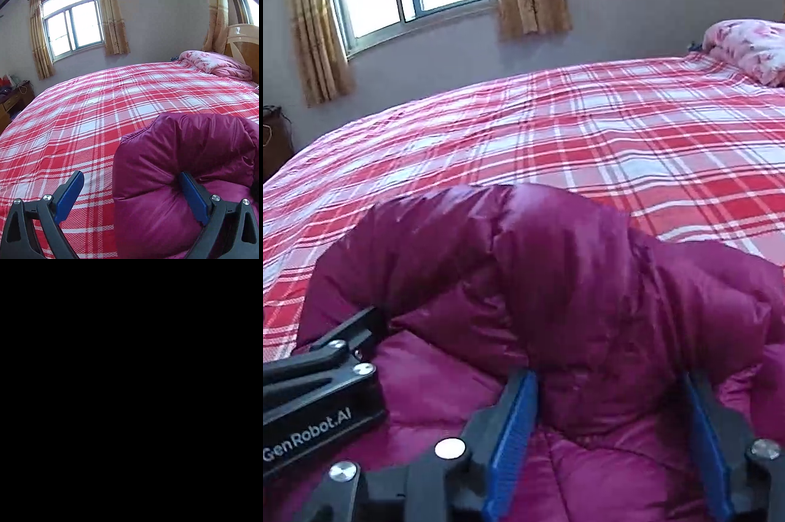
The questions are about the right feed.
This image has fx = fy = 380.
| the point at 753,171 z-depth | 34 cm |
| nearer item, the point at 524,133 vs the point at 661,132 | the point at 661,132 |
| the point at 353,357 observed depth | 13 cm |
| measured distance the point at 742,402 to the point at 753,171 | 33 cm |
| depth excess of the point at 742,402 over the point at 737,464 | 4 cm |
